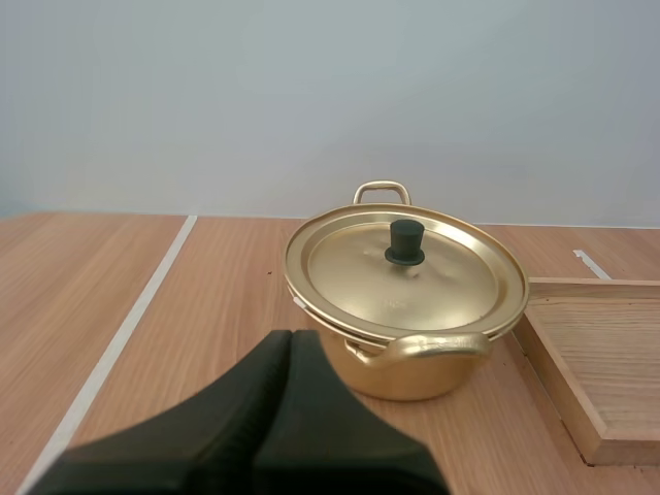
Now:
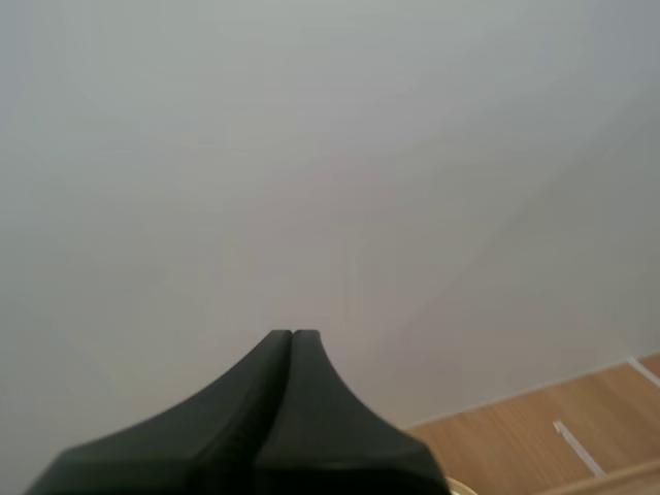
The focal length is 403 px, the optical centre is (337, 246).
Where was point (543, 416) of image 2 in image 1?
[564, 244]
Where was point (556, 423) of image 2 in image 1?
[577, 251]
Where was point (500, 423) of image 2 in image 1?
[512, 239]
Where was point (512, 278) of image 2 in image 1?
[593, 41]
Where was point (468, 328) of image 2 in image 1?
[517, 100]
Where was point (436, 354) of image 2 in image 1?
[469, 124]
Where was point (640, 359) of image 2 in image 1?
out of view
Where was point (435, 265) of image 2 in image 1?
out of view
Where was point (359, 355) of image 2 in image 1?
[382, 87]
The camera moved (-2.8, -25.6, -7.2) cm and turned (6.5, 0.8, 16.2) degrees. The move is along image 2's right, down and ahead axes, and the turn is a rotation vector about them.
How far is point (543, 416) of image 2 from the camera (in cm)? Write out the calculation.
Match in image 1: (564, 244)
Lens distortion: small
With the camera's turn undone = (564, 244) rotated by (-6.5, -0.8, -16.2) degrees = (553, 227)
Shift in y = 227 - 416 = -189 px
Pixels from centre = 227 - 246 = -19 px
Depth = (focal length * move down - pixels from centre * move ahead) / shift = (403 * (-25.6) - (-19) * (-7.2)) / (-189) = (-10316.8 - 136.8) / (-189) = -10453.6 / (-189) = 55.3 cm
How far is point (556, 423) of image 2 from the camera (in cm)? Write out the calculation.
Match in image 1: (577, 251)
Lens distortion: small
With the camera's turn undone = (577, 251) rotated by (-6.5, -0.8, -16.2) degrees = (567, 230)
Shift in y = 230 - 423 = -193 px
Pixels from centre = 230 - 246 = -16 px
Depth = (focal length * move down - pixels from centre * move ahead) / shift = (403 * (-25.6) - (-16) * (-7.2)) / (-193) = (-10316.8 - 115.2) / (-193) = -10432 / (-193) = 54.1 cm
